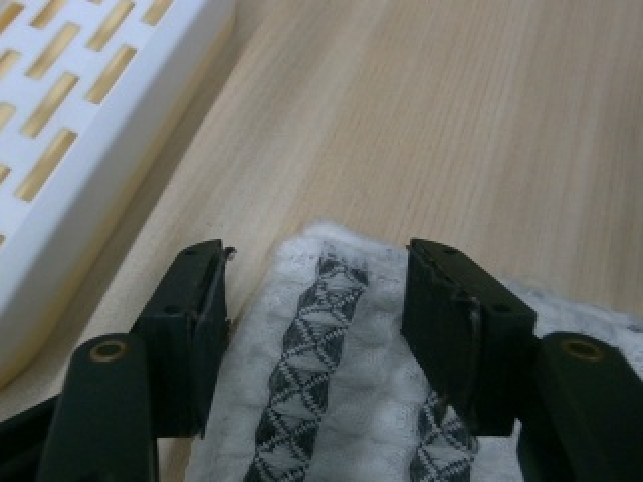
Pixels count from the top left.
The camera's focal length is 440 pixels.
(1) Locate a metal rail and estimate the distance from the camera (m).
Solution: No metal rail in view, so I can't say.
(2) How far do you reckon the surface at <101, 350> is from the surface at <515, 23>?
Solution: My estimate is 0.181 m.
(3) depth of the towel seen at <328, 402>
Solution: The depth is 0.098 m.
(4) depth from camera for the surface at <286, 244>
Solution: 0.120 m from the camera.
